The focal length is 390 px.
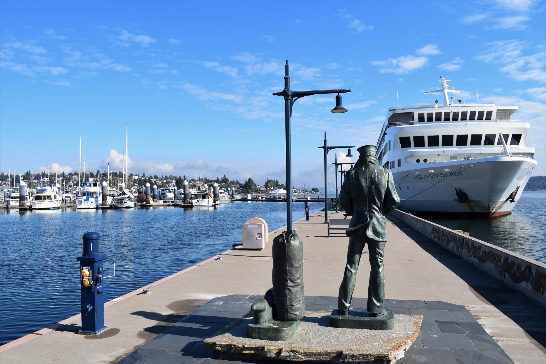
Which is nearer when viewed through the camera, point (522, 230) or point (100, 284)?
point (100, 284)

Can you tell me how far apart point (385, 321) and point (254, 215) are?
182 feet

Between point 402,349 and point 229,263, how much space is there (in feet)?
24.5

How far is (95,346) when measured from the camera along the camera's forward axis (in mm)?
5094

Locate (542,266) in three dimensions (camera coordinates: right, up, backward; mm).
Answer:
(4706, -1482, -6887)

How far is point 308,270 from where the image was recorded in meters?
10.0

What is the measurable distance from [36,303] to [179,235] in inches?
729

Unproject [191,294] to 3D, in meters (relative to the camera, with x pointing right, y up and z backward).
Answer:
(-1.62, -2.22, -7.81)

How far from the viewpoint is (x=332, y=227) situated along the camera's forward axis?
18031 mm

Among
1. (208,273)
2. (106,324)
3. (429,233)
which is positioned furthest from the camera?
(429,233)

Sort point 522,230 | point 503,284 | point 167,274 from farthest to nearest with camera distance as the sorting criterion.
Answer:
1. point 522,230
2. point 167,274
3. point 503,284

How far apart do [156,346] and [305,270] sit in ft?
18.5

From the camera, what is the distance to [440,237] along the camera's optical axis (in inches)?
584

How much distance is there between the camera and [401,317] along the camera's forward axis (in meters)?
5.47

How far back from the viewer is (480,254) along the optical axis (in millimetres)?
10180

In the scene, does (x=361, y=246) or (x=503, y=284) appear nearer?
(x=361, y=246)

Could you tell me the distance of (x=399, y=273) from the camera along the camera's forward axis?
31.6ft

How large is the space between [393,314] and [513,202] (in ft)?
103

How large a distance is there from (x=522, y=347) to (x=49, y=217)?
201ft

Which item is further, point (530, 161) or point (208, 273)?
point (530, 161)

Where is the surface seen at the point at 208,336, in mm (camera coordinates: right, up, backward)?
(-866, -2091, -5320)

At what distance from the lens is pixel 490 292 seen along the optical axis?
774 cm

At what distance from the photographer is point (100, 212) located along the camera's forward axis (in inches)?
2884
